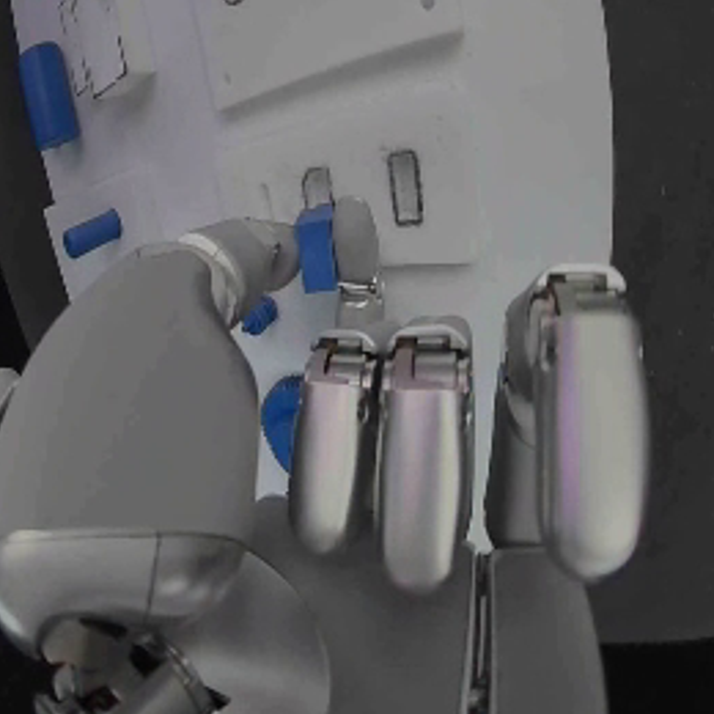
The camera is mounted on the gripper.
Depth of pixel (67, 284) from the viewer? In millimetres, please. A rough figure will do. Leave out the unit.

245

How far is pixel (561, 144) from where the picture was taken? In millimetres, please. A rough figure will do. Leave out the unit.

110

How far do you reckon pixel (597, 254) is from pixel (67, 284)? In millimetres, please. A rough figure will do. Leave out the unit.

351

